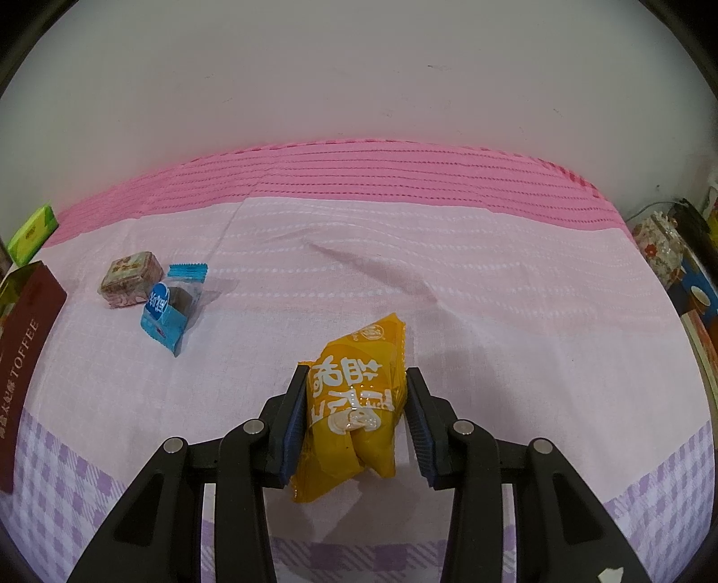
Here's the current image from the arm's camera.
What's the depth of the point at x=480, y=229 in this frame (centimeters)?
Depth: 20.8 centimeters.
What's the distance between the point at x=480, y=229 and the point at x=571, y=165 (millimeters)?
Close to 311 millimeters.
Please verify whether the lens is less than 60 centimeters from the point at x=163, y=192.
yes
